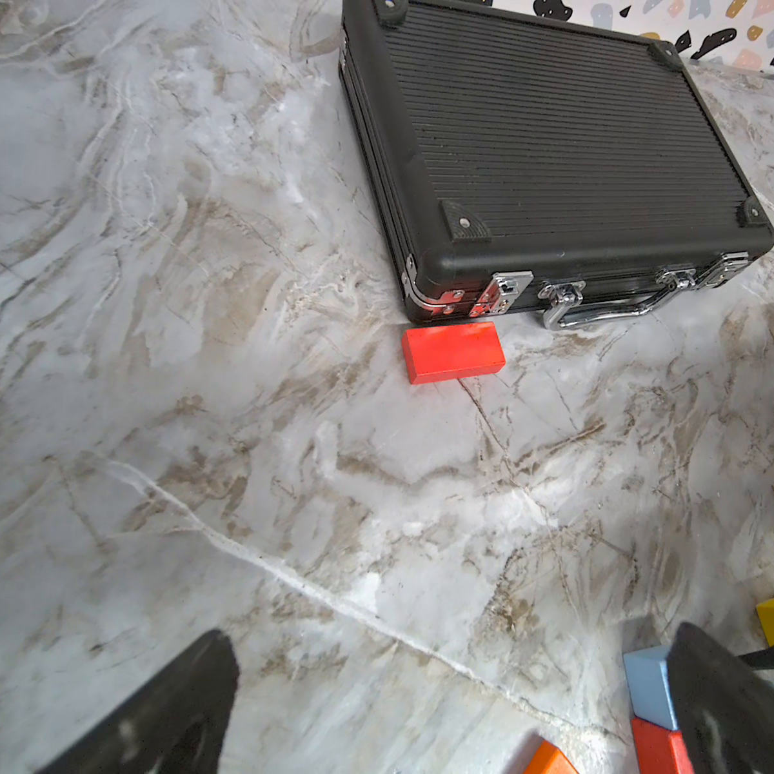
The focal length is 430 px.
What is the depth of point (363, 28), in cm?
27.0
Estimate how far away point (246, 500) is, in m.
0.218
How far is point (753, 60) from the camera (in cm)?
59.9
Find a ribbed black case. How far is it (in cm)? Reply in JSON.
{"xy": [551, 162], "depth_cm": 28.1}
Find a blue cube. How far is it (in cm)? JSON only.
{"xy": [645, 662], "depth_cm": 23.6}
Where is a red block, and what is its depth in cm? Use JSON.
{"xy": [452, 350], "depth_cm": 26.7}
